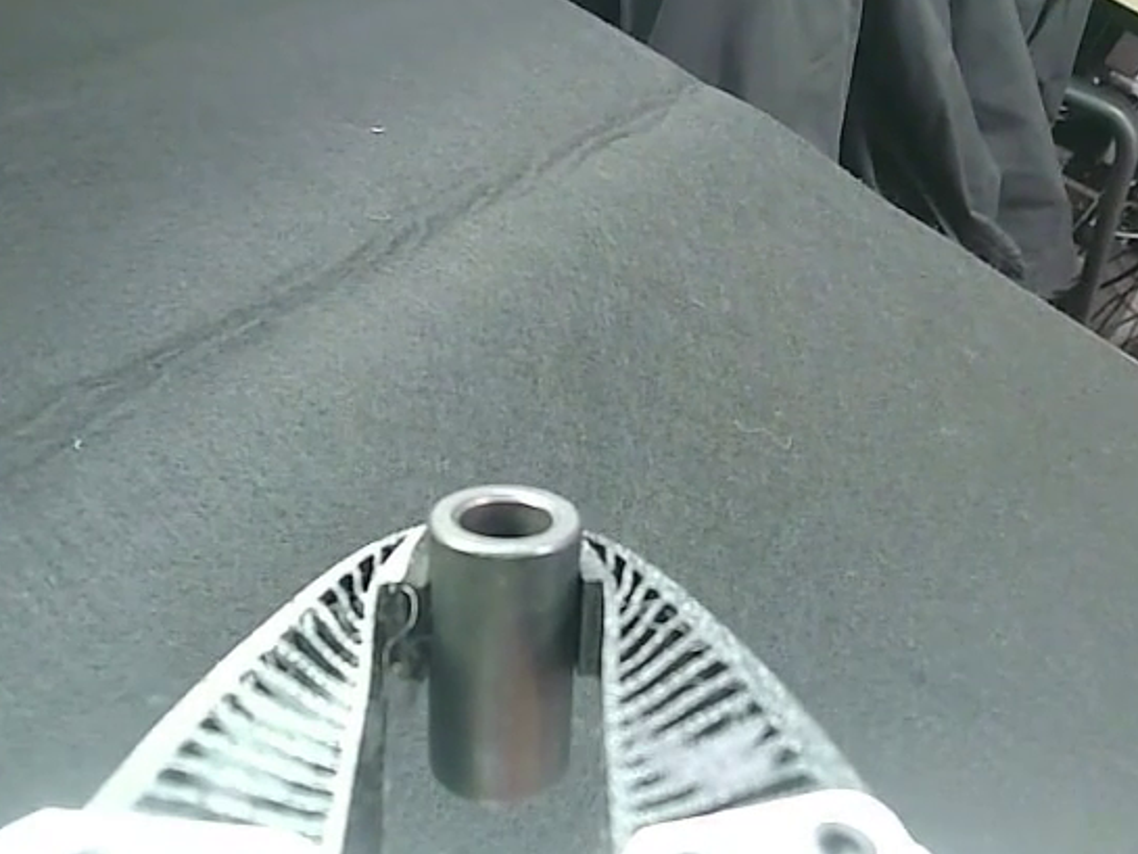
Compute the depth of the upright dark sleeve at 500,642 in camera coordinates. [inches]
I'd say 4.7 inches.
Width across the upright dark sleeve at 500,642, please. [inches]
My estimate is 0.8 inches.
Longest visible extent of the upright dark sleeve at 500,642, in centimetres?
About 4.2 centimetres, I think.
